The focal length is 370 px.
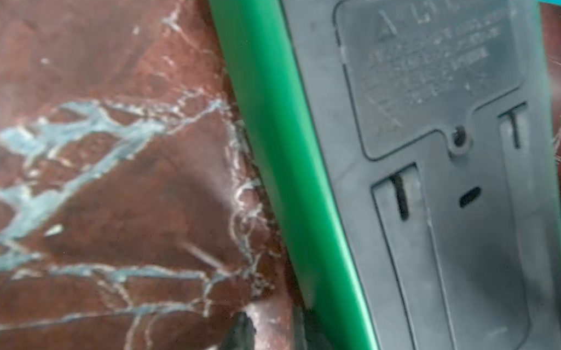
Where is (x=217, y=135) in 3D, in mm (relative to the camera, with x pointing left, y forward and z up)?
(16, 91, 10)

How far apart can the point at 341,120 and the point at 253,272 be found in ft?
0.17

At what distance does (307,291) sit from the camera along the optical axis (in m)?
0.09

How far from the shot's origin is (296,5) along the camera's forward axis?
66mm

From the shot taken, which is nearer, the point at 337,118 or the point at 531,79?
the point at 337,118

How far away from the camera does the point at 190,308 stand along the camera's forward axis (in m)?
0.10

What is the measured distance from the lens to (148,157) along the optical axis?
0.274 feet

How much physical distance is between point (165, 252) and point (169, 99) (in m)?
0.03

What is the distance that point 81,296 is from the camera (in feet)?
0.27

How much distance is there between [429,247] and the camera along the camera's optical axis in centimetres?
9.0

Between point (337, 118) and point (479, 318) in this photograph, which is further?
point (479, 318)

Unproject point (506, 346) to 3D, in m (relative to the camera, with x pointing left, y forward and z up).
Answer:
(-0.061, 0.109, -0.043)

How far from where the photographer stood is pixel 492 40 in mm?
90

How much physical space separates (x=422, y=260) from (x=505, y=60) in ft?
0.17

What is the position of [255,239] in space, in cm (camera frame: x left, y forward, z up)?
(0.7, 10.4, -1.6)

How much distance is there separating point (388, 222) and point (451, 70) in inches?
1.44

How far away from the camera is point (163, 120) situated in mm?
83

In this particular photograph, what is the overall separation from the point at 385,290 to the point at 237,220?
3.9cm

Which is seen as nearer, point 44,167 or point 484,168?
point 44,167

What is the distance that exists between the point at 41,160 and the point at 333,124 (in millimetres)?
58

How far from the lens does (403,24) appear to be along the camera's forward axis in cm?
7.7
